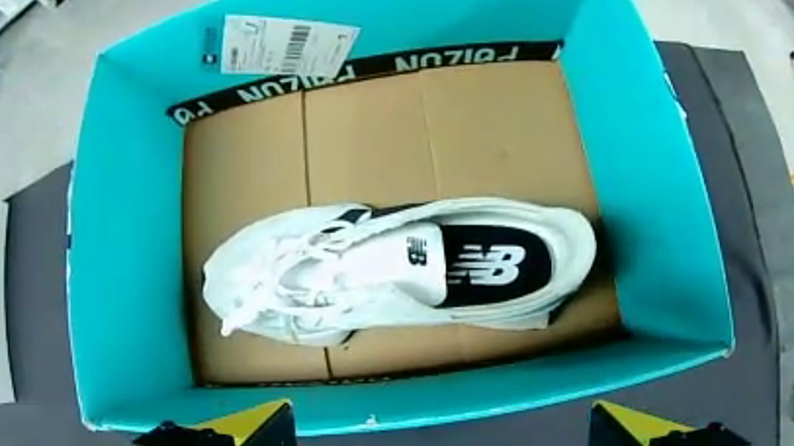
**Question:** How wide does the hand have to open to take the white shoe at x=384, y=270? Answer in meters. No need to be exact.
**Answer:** 0.07

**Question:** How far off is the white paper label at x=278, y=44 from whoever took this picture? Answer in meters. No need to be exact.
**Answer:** 0.28

